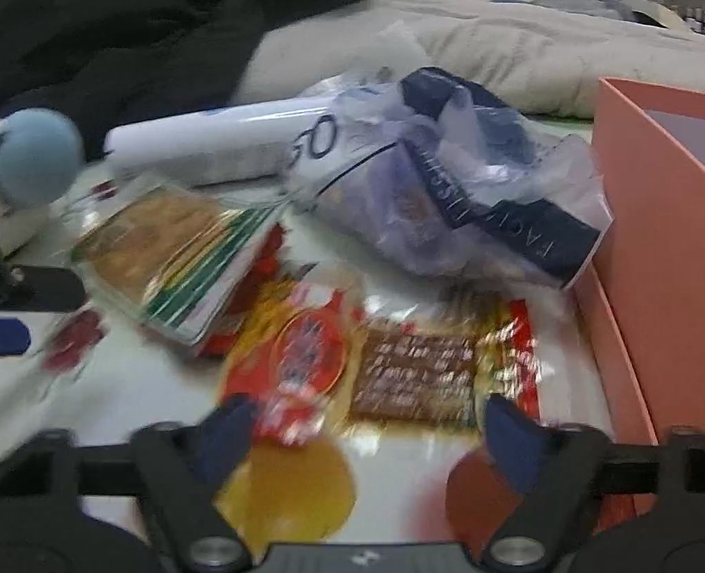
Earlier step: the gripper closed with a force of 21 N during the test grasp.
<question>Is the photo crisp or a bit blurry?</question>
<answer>It is rather blurry, with smeared detail on the packets and the gripper.</answer>
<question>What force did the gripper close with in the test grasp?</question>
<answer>21 N</answer>
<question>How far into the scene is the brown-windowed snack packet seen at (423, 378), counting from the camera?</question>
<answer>226 mm</answer>
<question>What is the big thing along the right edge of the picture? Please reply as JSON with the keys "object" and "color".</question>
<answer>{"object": "box", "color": "salmon pink"}</answer>
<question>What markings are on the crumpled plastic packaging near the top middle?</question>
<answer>It has dark navy bands, one with pale lettering, on whitish see-through plastic.</answer>
